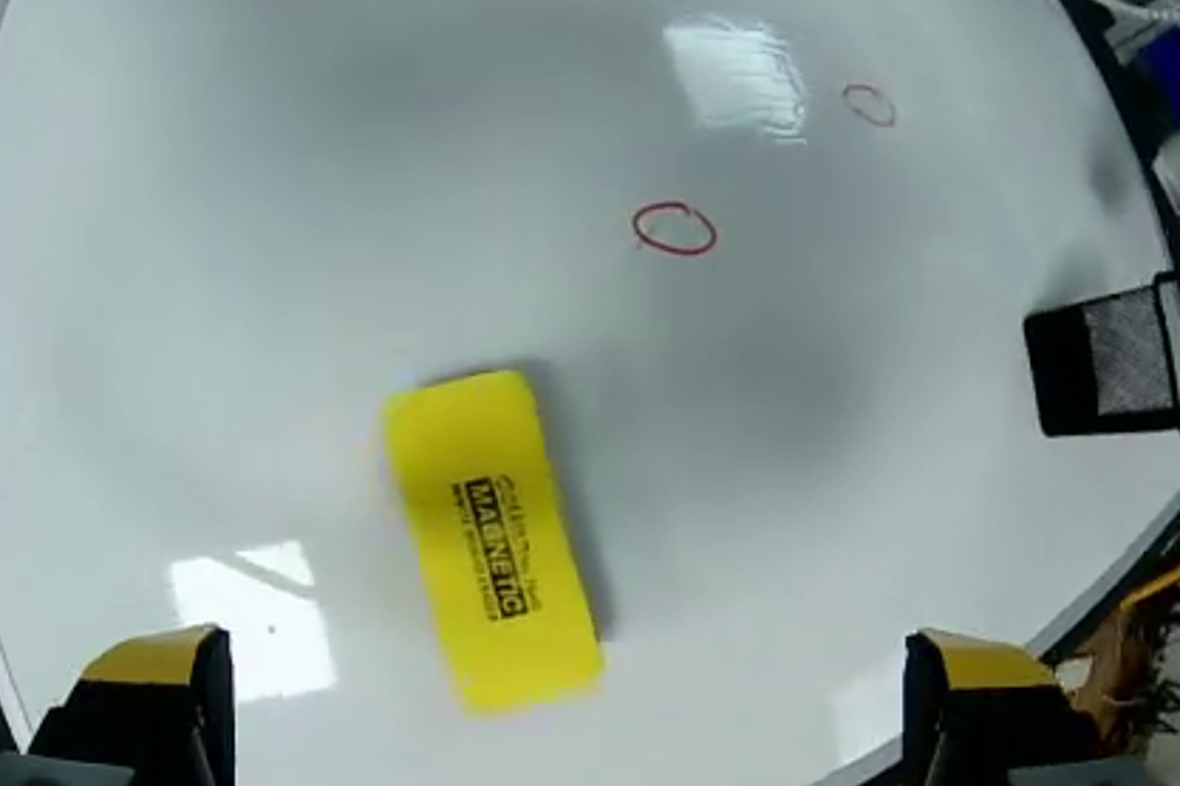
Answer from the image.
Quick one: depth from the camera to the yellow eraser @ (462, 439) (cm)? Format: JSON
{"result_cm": 18.5}

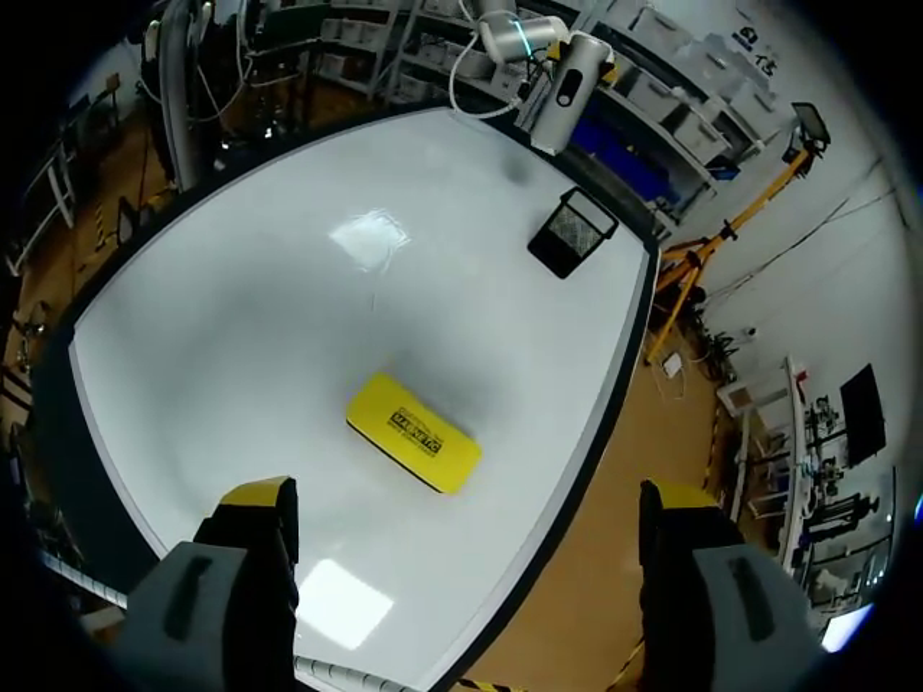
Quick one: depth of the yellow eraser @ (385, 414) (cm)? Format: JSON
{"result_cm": 22.8}

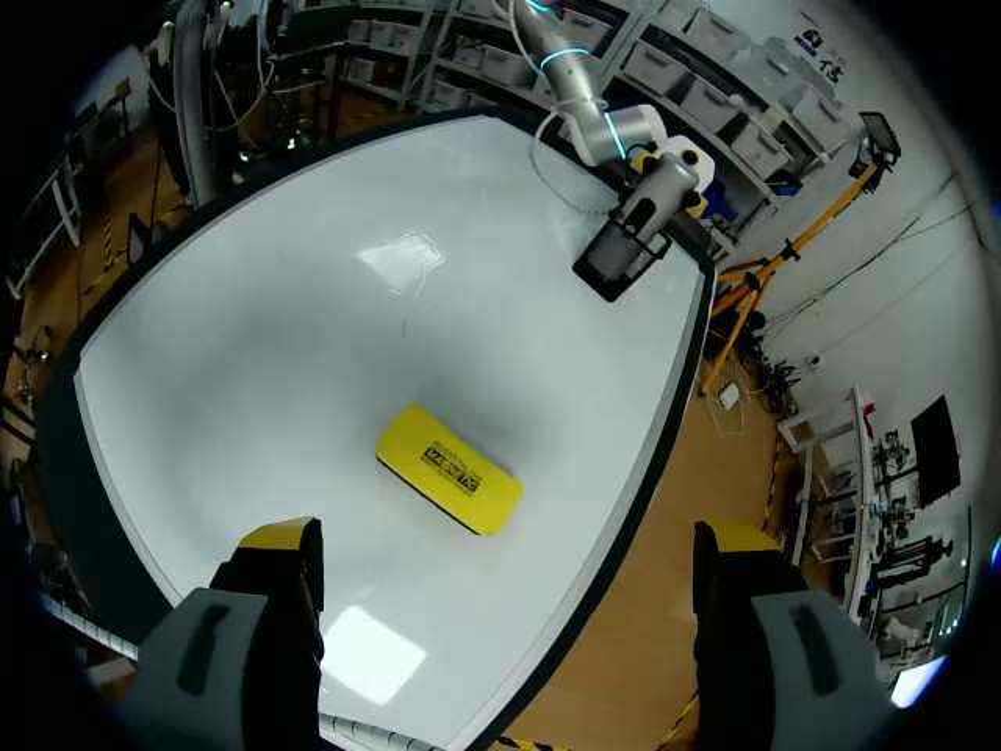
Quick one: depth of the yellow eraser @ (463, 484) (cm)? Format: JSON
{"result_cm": 22.8}

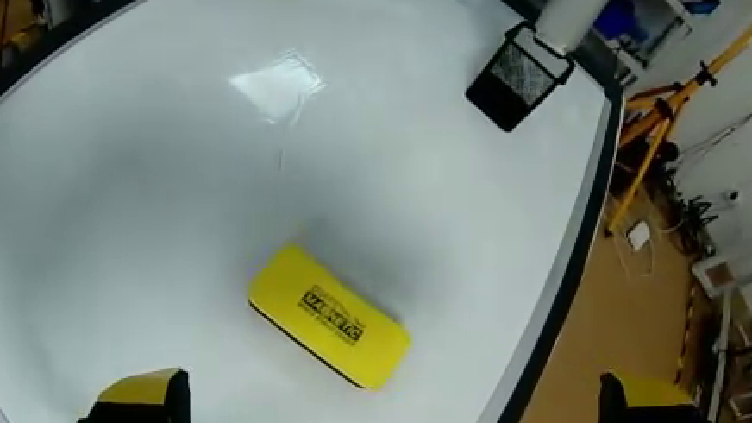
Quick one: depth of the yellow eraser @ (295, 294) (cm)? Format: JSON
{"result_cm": 22.7}

